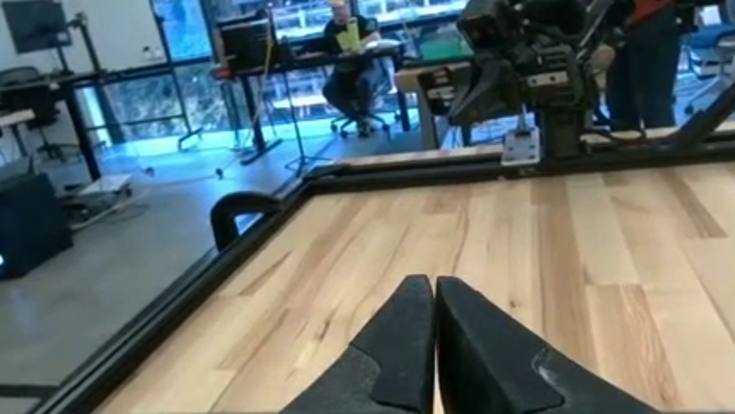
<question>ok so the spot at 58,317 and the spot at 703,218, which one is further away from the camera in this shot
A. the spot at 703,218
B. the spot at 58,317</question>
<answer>B</answer>
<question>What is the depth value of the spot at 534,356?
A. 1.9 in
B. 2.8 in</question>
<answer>B</answer>
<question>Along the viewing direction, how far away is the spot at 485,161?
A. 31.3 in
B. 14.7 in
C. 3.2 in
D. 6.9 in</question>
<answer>A</answer>
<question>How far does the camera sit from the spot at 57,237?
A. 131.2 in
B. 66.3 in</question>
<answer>A</answer>
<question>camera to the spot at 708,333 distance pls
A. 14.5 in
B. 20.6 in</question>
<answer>A</answer>
